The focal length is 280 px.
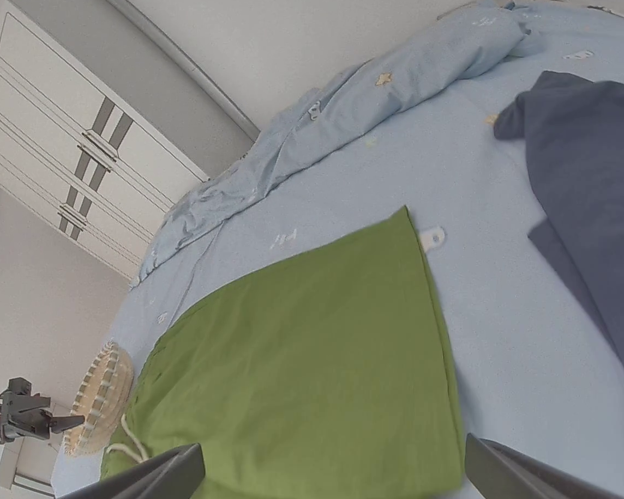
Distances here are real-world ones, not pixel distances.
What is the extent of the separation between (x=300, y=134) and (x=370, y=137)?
0.180 meters

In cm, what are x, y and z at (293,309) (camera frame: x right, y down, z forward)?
(-2.0, 6.3, 29.3)

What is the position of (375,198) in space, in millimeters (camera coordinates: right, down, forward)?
(78, -65, 350)

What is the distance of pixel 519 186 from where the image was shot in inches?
8.67

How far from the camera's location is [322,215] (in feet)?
1.346

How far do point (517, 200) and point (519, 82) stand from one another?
262 mm

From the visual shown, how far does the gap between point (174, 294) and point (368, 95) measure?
2.020ft

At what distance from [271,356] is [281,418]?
8.0cm

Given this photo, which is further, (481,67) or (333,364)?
(481,67)

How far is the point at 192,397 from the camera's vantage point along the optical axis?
277mm

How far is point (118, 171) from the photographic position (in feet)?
4.622

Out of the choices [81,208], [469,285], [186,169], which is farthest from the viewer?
[81,208]

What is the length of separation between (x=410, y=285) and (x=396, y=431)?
12.0 cm

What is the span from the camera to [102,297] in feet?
7.295

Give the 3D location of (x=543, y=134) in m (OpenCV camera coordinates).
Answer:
(0.209, -0.118, 0.212)

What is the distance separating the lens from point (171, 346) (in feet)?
1.416

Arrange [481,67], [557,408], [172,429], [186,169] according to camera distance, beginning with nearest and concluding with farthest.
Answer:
[557,408]
[172,429]
[481,67]
[186,169]

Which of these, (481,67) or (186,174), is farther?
(186,174)

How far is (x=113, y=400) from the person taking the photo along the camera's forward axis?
1.331 feet

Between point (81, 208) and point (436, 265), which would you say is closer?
point (436, 265)

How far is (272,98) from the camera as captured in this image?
60.94 inches

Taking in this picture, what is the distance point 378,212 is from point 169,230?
2.829 ft

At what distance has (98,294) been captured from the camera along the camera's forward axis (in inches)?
86.49
